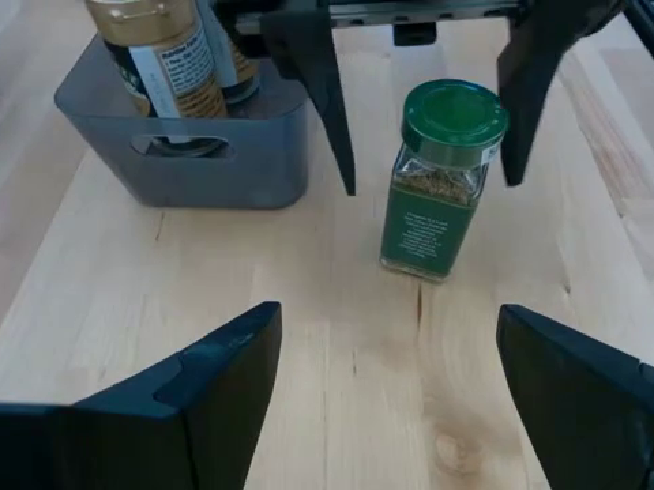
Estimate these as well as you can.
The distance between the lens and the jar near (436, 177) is 19 cm.
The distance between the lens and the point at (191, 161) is 25 cm.
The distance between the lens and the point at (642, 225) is 28 cm.
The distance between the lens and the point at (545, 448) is 8 cm.
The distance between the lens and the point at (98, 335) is 24 cm.
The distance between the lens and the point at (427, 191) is 19 cm.
